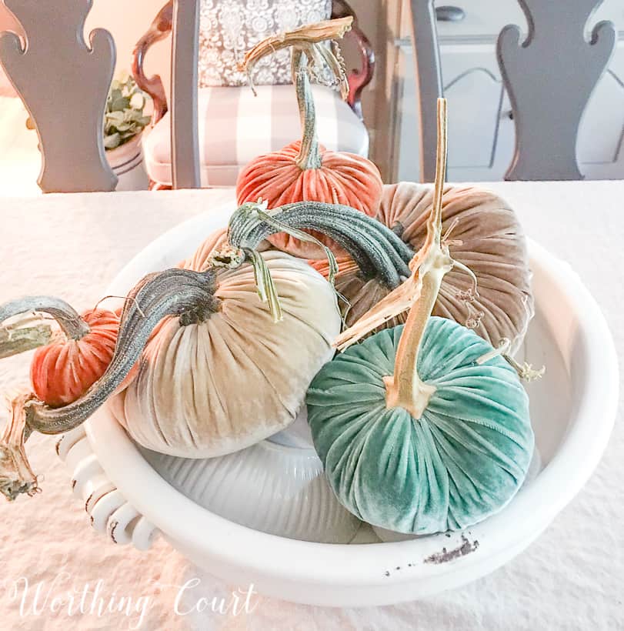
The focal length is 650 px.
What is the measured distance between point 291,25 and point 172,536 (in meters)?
1.23

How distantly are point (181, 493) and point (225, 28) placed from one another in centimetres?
121

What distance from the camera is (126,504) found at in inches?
10.8

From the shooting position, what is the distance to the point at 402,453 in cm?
23

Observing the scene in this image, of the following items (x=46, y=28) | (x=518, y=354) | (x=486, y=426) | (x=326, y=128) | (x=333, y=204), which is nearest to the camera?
(x=486, y=426)

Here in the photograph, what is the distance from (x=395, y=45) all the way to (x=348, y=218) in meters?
1.10

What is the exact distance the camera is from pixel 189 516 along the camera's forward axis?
9.9 inches

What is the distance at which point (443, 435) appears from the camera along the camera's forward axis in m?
0.24

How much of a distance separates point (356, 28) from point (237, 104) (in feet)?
0.87

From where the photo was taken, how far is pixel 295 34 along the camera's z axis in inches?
10.5

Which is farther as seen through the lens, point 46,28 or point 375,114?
point 375,114

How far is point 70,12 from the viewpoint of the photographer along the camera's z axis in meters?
0.74

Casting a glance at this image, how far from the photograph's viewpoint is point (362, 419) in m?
0.25

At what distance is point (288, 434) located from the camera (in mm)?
306

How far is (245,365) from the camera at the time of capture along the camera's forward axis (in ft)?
0.83

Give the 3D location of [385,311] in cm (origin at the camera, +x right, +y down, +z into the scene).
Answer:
(2, 0, 21)

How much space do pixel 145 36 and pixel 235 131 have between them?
235 millimetres

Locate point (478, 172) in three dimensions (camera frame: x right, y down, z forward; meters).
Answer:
(0.36, -0.30, 1.39)

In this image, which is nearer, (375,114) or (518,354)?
(518,354)

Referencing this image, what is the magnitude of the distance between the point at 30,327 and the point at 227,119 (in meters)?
1.08

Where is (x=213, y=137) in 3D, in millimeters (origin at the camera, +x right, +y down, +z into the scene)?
(-184, -332, 1216)

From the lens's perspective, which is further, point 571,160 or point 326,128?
point 326,128

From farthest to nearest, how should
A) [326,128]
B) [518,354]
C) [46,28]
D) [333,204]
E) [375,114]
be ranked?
1. [375,114]
2. [326,128]
3. [46,28]
4. [518,354]
5. [333,204]
